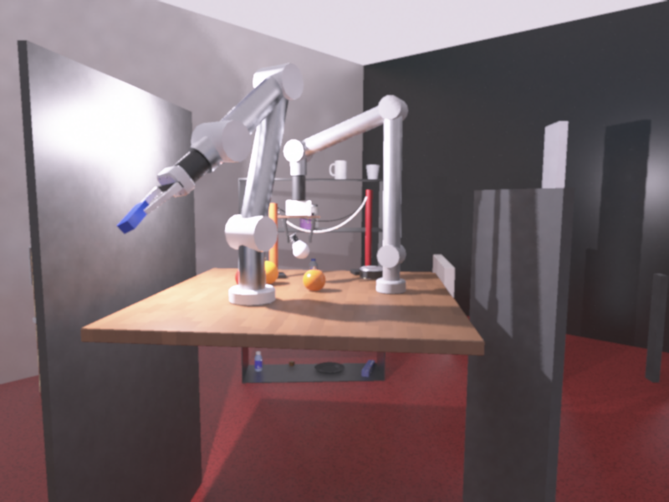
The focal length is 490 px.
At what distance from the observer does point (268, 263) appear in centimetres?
149.8

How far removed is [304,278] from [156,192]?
1.647ft

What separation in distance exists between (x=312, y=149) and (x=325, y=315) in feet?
1.807

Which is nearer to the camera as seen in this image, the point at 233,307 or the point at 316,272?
the point at 233,307

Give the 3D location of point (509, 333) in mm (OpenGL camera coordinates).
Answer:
(443, -208, -1243)

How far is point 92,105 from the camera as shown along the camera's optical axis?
117.4cm

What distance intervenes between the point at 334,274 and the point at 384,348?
753 mm

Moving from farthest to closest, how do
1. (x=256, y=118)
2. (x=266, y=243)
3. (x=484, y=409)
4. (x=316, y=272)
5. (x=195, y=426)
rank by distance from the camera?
1. (x=195, y=426)
2. (x=484, y=409)
3. (x=316, y=272)
4. (x=266, y=243)
5. (x=256, y=118)

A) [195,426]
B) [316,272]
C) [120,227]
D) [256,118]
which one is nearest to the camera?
[120,227]

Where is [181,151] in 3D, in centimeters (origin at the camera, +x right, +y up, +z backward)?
(-53.1, 34.3, -170.2)

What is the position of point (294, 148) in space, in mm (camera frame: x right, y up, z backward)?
(-118, 304, -1458)

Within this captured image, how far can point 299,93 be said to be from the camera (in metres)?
1.313

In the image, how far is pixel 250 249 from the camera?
1.238m

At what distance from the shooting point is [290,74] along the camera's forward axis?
50.24 inches

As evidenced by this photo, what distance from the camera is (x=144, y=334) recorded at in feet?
3.324

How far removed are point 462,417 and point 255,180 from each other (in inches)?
73.94

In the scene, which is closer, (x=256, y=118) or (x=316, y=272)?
(x=256, y=118)

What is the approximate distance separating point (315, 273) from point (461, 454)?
51.31 inches

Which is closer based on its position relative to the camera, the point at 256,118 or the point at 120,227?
the point at 120,227

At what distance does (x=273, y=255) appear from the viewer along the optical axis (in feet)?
5.312

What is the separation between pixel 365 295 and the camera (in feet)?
4.475

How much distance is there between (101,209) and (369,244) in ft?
2.819

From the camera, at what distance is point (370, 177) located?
294.5 centimetres
